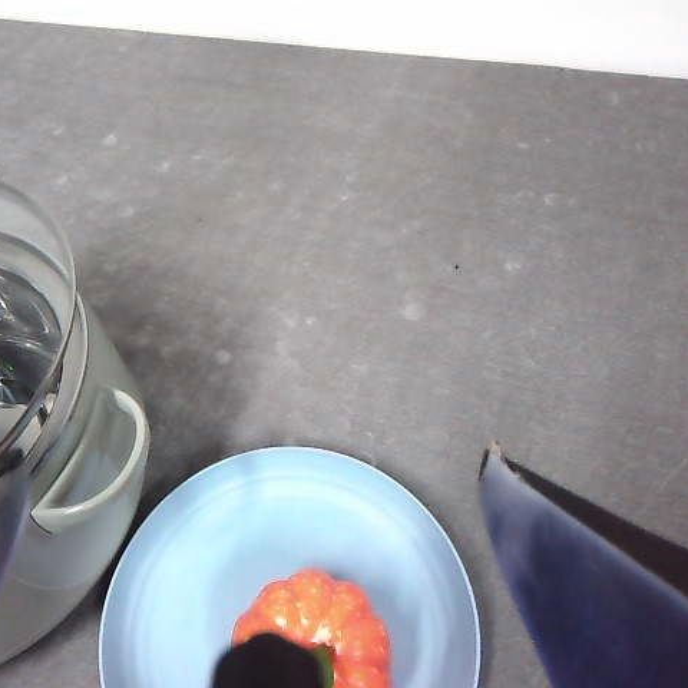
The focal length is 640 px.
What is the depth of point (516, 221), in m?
0.518
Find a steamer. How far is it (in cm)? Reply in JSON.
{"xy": [79, 488], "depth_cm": 31.1}
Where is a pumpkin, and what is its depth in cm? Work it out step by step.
Position in the image: (310, 615)
Edge pixels: (257, 597), (391, 655)
Span in pixels = sqrt((391 - 257)^2 + (655 - 597)^2) = 146 px
Physical span ≈ 6.8 cm
Depth = focal length * physical span / span in pixels = 640 * 6.8 / 146 = 29.8 cm
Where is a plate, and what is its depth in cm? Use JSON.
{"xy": [218, 559], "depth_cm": 38.8}
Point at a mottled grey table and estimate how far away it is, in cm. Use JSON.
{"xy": [360, 217], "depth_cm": 54.5}
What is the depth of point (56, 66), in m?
0.756
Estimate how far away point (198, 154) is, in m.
0.623
